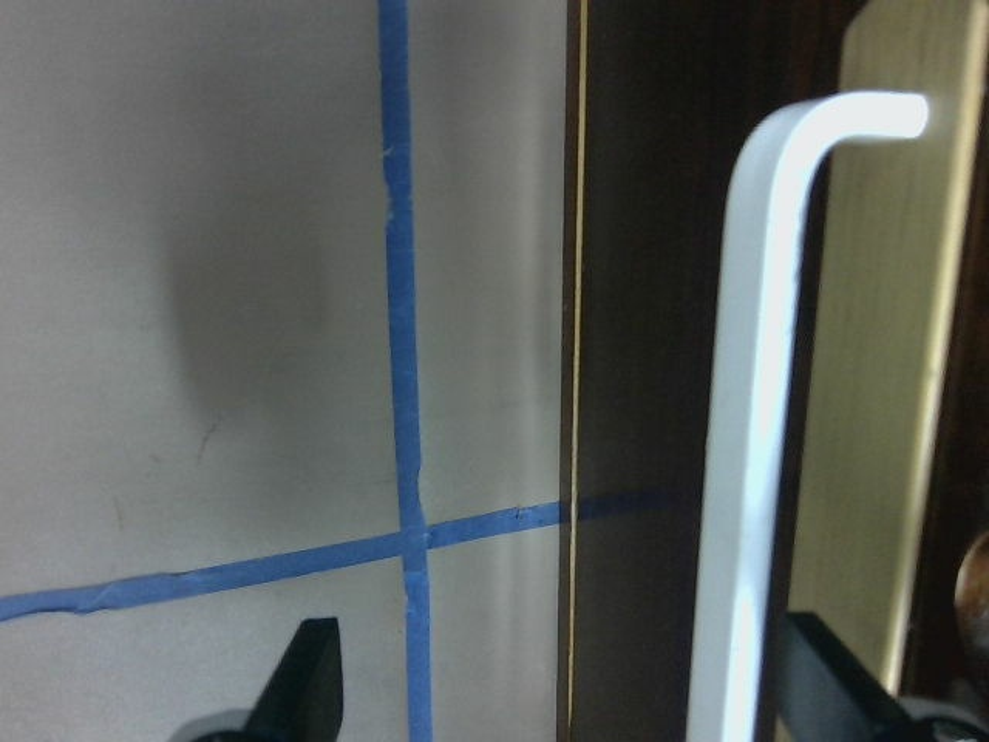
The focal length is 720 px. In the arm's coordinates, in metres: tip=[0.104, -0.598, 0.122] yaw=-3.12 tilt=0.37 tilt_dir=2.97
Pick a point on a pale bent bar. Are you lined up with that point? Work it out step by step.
Pale bent bar: at (748, 416)
Going straight down, the gripper lands at: (415, 468)
Error right in the image ≈ 0.025 m
Error up in the image ≈ 0.053 m
Image right, in the arm's axes = (cos(yaw), sin(yaw)) = (cos(-3.12), sin(-3.12)) = (-1.000, -0.022)
Image up, in the arm's axes = (-sin(yaw), cos(yaw)) = (0.022, -1.000)
Move = error right × image right + error up × image up = 0.025 × (-1.000, -0.022) + 0.053 × (0.022, -1.000) = (-0.024, -0.054) m
New position = tip + move = (0.104, -0.598) + (-0.024, -0.054) = (0.080, -0.652) m
Distance to move = √((-0.024)² + (-0.054)²) = 0.059 m
Lined up (within 0.02 m)? 0.059 ≥ 0.02, so no
